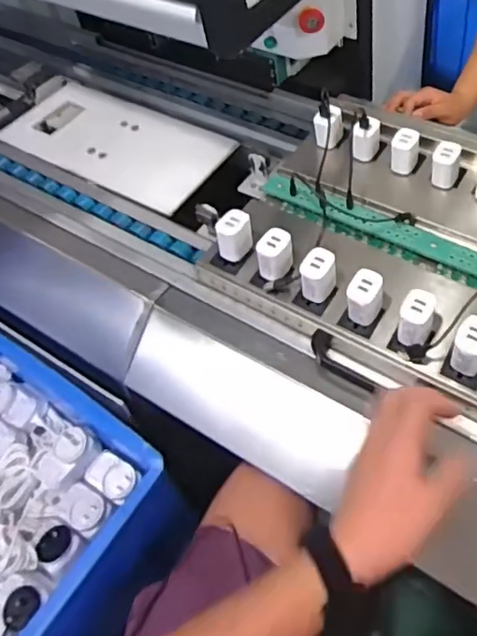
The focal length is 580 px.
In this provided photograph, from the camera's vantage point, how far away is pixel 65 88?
3.515ft

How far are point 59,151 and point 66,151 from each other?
0.012 m

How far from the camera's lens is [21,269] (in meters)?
0.844

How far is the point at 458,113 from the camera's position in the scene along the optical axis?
83.5 centimetres

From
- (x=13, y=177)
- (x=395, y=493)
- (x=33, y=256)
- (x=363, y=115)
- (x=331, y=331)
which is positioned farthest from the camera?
(x=13, y=177)

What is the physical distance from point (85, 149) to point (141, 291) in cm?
35.8

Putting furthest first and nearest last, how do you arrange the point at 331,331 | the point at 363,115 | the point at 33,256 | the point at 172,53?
the point at 172,53 > the point at 33,256 > the point at 363,115 > the point at 331,331

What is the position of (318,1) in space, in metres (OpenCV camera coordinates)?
(0.116, -0.478, 0.795)

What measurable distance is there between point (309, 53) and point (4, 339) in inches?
24.18

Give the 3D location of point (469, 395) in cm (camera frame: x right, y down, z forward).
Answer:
(22.9, 7.3, 57.8)

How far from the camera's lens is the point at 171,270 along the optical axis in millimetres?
747

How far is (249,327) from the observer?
70.8cm

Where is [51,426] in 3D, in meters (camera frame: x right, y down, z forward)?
(-0.241, 0.131, 0.870)

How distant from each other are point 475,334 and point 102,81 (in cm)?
82.3

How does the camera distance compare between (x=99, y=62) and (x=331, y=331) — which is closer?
(x=331, y=331)

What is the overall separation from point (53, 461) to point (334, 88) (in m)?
0.710

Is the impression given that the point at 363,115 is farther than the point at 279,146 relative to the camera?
No

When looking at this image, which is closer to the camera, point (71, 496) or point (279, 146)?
point (71, 496)

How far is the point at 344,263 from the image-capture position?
66.6 cm

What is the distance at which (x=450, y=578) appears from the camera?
589 millimetres

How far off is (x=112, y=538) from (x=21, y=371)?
0.310 metres

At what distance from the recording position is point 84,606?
68.0 centimetres

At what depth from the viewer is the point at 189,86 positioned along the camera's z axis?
1.018m
